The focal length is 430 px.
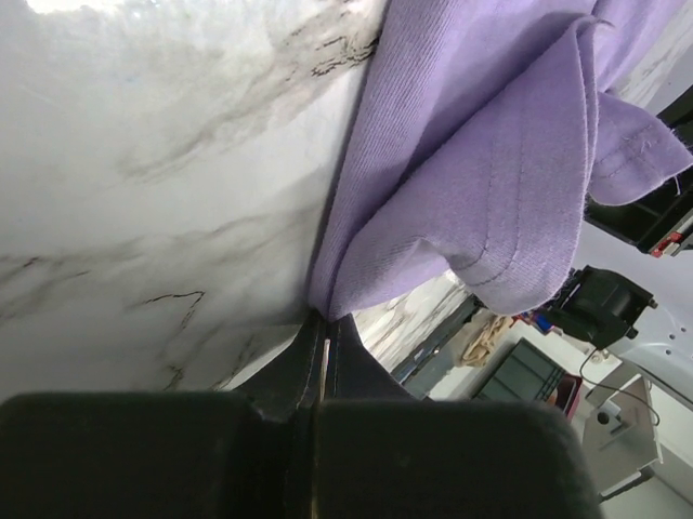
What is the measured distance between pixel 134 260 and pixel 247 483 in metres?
0.04

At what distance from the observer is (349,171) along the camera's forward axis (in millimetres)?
100

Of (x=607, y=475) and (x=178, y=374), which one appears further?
(x=607, y=475)

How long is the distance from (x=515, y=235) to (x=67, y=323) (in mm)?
92

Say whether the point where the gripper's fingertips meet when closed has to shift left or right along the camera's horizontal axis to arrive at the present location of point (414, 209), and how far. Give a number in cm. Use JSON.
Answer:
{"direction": "right", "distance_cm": 2.2}

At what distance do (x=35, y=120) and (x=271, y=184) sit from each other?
0.04 metres

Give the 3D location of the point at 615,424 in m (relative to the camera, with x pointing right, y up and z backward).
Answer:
(0.576, -0.346, -0.907)

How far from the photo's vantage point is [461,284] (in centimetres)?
36.0

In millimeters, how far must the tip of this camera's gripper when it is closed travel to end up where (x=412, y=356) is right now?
274

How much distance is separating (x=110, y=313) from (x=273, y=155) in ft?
0.14

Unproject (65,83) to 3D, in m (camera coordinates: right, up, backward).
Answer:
(-0.032, 0.021, -0.048)

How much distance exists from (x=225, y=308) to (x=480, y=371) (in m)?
2.84

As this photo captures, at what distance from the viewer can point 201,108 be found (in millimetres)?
63

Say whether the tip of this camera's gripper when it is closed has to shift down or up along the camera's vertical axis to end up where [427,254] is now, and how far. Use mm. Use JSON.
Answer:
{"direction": "up", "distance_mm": 22}

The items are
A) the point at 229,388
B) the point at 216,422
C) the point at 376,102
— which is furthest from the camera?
the point at 229,388

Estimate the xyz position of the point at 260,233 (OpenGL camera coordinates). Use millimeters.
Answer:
(-20, 7, -94)

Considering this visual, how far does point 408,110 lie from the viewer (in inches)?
3.63

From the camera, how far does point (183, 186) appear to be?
69 mm

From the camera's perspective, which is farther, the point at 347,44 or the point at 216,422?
the point at 347,44

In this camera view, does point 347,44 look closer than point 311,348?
Yes

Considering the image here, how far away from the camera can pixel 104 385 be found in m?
0.09

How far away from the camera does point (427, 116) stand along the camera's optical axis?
0.325 feet

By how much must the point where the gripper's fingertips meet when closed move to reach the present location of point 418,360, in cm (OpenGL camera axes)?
(8.0, -8.4, -30.4)

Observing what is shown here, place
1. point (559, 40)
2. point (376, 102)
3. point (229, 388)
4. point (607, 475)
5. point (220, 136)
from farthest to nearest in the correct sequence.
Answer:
1. point (607, 475)
2. point (229, 388)
3. point (559, 40)
4. point (376, 102)
5. point (220, 136)

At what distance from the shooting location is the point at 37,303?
0.06 metres

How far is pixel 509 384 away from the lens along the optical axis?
104.87 inches

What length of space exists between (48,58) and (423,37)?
63 millimetres
